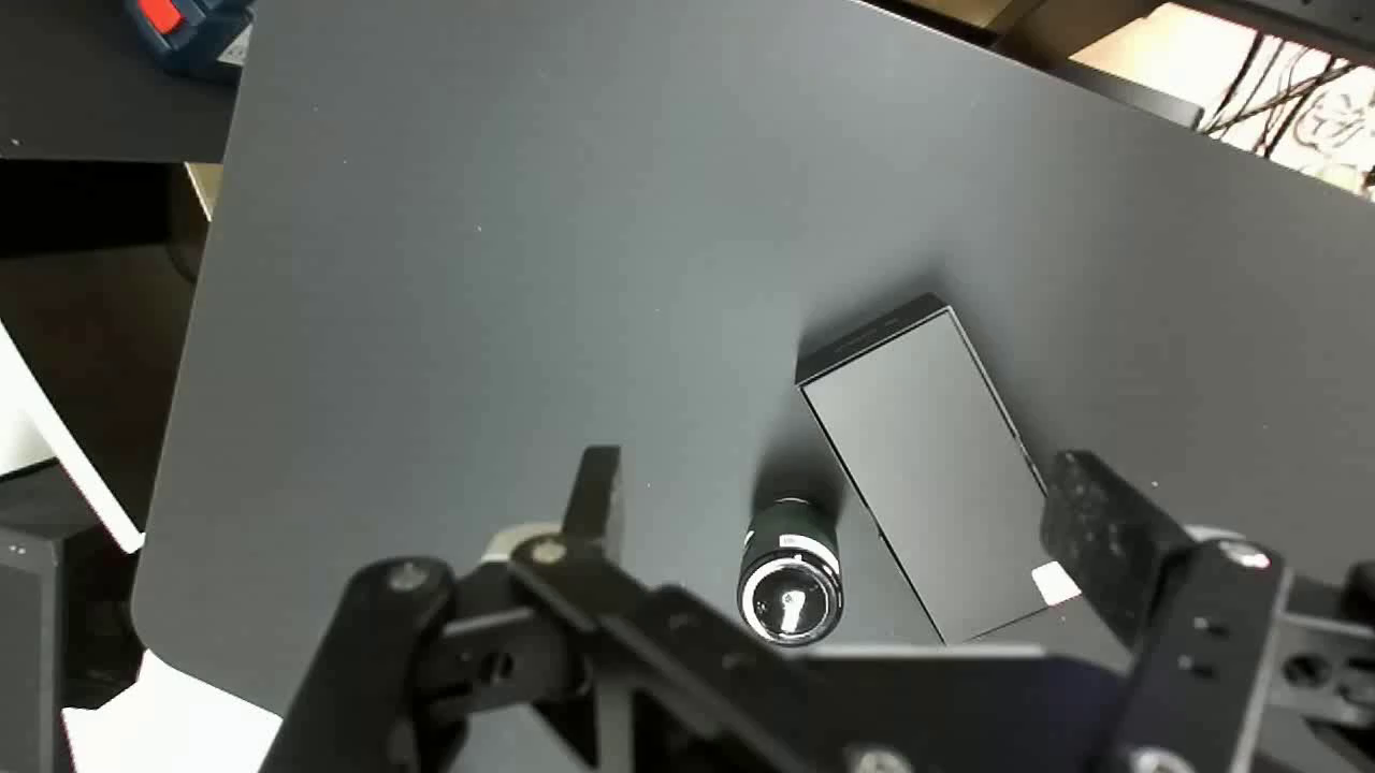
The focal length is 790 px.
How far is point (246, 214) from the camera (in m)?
0.59
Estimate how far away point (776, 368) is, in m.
0.56
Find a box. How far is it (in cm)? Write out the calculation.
Location: (895, 384)
Endpoints: (871, 511), (1017, 433)
Size in pixels = √((1017 - 871)² + (511 - 433)²) = 166 px
Physical size ≈ 9.8 cm
Distance = focal length × physical size / size in pixels = 790 × 9.8 / 166 = 46.6 cm
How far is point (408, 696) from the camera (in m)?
0.09
